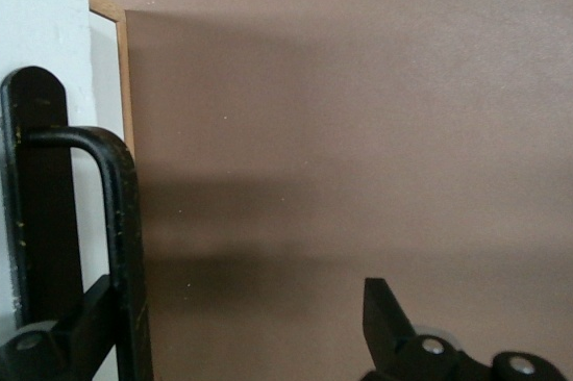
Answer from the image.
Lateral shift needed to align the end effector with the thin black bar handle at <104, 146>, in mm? 47 mm to the left, roughly.
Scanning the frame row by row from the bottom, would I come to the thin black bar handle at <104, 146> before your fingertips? No.
